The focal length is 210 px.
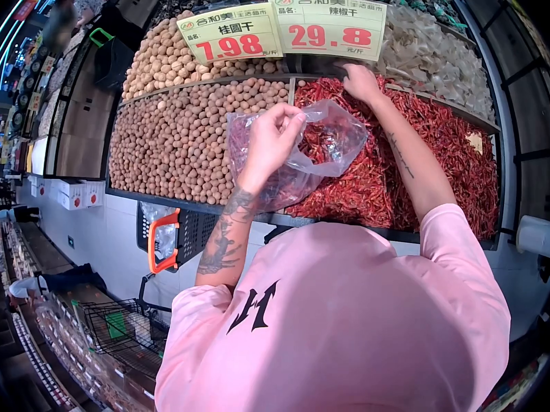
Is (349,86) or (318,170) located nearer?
(318,170)

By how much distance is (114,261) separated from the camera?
1870mm

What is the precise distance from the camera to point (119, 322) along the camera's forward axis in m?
1.019

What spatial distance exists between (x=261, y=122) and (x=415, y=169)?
0.887ft

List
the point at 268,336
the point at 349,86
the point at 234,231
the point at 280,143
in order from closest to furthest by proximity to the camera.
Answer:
the point at 268,336 → the point at 280,143 → the point at 234,231 → the point at 349,86

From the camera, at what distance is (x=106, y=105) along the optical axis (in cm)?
147.5

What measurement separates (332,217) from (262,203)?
0.617 ft

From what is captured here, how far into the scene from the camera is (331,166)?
38.5 centimetres

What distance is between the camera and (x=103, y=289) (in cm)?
205.2

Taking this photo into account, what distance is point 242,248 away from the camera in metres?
0.365

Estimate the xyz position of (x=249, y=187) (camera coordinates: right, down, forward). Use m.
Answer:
(-0.038, -0.028, 0.317)

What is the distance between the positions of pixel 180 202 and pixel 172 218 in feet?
1.075

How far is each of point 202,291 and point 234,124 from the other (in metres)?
0.388

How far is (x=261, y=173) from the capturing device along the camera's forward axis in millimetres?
309

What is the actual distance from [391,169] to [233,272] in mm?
438

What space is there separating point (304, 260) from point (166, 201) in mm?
522

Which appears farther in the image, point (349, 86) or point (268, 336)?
point (349, 86)

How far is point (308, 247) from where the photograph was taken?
35.2 centimetres

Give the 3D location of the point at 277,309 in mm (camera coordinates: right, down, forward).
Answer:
(3, 117, 218)

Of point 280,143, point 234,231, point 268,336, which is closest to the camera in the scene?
point 268,336

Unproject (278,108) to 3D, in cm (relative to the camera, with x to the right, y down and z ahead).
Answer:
(0.6, -14.7, 29.3)

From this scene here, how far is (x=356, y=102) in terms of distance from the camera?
45.6 cm
